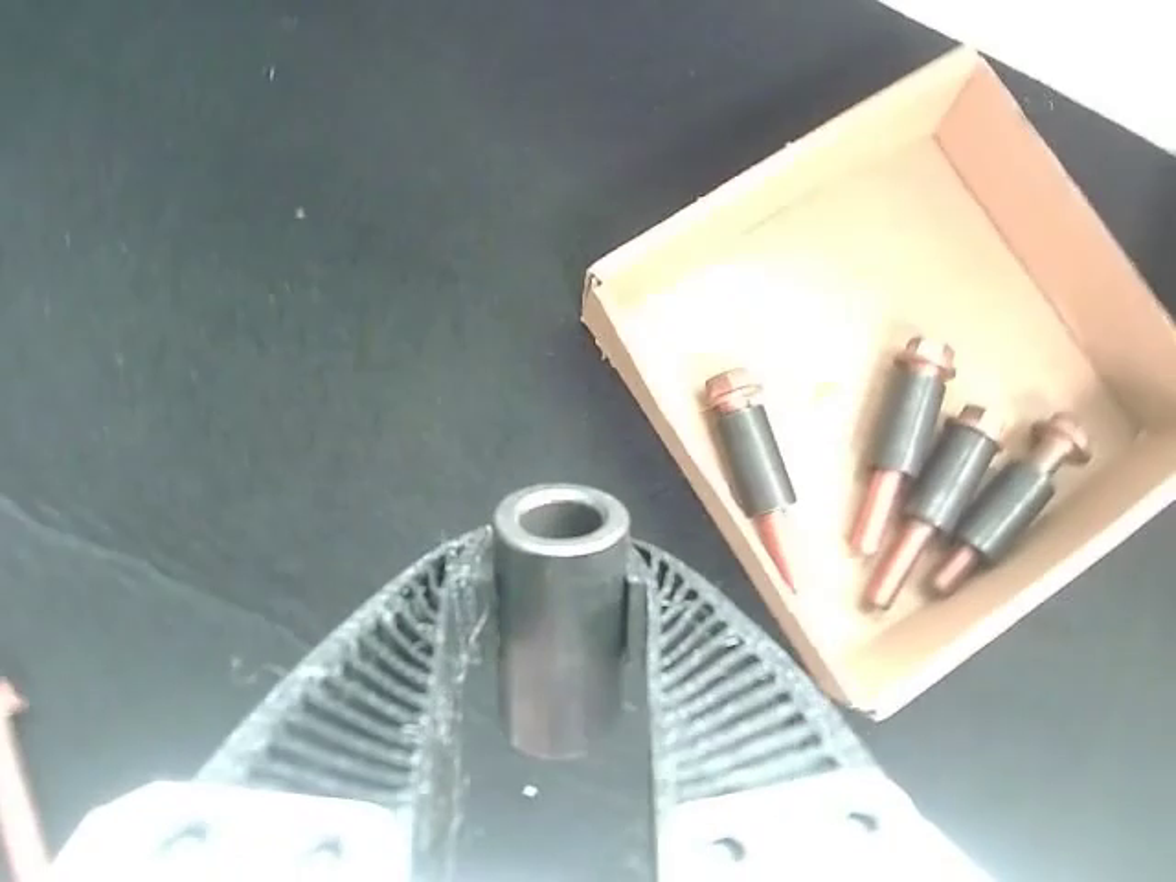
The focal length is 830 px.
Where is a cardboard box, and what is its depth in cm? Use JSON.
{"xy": [809, 276], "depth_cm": 30.3}
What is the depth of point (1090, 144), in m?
0.328
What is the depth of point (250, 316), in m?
0.296
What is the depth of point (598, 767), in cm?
27.2
